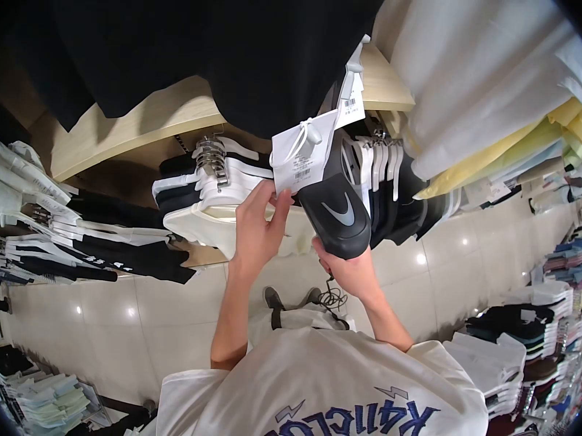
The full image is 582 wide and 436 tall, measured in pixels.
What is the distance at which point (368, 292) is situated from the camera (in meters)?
0.298

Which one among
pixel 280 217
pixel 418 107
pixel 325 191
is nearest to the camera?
pixel 325 191

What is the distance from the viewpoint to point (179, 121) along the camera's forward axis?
0.278 m

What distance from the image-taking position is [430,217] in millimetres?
757

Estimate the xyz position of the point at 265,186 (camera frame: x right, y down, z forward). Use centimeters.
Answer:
(-3.2, -4.0, 28.0)

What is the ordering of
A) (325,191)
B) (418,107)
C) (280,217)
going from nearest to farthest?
(325,191)
(280,217)
(418,107)

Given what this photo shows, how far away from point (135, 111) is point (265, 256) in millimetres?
327

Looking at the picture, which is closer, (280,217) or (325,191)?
(325,191)

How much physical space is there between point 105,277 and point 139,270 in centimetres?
80.0

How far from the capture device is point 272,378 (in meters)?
0.256

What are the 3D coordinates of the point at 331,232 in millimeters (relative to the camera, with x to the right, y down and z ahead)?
(47, 16, 255)

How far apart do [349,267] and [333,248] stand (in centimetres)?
5.1

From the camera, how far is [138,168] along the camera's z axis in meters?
1.435

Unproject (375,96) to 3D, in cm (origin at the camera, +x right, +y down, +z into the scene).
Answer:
(14.1, -20.6, 31.5)

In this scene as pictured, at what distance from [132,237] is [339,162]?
0.787m

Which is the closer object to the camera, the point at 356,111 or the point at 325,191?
the point at 325,191

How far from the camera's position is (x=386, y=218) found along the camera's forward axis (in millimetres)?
681

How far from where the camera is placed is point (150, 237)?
2.377 feet

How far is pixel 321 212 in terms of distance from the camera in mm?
254

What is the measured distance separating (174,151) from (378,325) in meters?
0.872

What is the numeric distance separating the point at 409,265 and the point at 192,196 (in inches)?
67.85

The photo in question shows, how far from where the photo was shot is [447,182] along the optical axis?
0.976ft

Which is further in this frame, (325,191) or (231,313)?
(231,313)
